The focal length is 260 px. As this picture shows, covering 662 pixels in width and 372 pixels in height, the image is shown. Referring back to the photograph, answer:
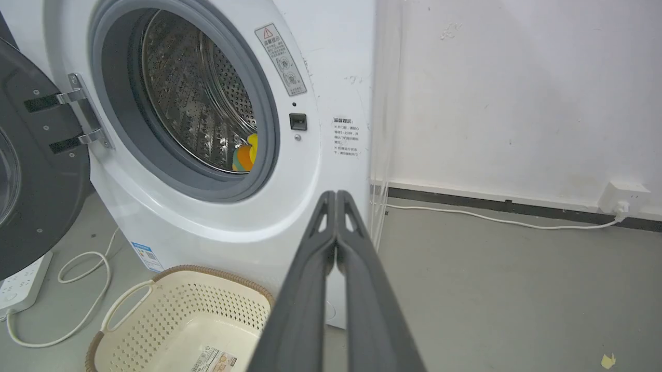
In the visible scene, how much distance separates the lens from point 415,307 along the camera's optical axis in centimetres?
61.2

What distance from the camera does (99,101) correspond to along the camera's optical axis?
0.42 meters

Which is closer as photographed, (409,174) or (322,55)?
(322,55)

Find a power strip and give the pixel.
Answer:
(19, 286)

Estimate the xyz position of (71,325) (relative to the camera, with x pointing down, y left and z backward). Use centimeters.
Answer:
(35.4, 65.9, -60.5)

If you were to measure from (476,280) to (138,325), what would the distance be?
30.91 inches

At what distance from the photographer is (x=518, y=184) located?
0.79 meters

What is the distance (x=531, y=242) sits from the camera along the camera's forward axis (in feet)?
2.44

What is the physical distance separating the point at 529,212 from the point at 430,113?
464 mm

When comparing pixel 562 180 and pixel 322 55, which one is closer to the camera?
pixel 322 55

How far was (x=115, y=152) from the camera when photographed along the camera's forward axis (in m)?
0.48

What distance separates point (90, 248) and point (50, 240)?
0.49 metres

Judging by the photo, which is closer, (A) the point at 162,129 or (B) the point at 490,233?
(A) the point at 162,129

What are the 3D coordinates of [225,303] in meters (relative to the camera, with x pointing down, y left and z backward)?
(0.267, 0.242, -0.574)

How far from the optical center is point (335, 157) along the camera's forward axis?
0.32 m

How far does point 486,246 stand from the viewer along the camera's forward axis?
74.3 cm

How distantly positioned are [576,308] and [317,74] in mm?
780

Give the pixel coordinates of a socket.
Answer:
[624, 198]

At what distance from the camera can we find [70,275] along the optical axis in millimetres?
736
